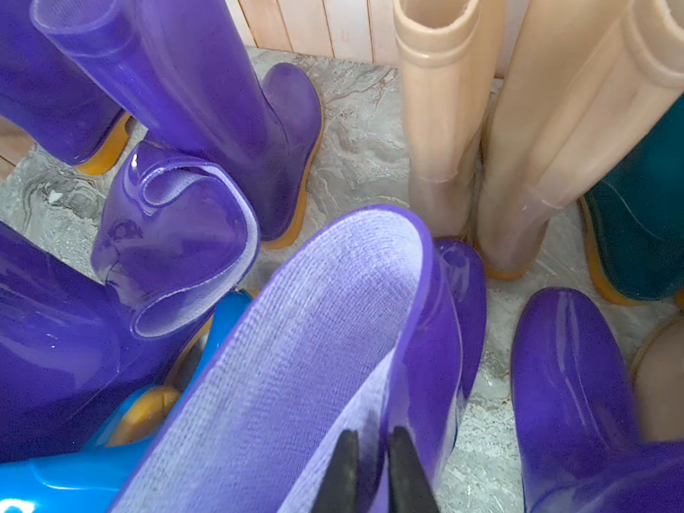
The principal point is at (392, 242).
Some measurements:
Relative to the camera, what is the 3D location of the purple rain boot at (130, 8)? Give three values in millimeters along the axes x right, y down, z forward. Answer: [-125, -109, 188]
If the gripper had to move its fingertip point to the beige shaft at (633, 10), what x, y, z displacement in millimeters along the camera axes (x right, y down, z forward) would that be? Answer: [99, -133, 49]
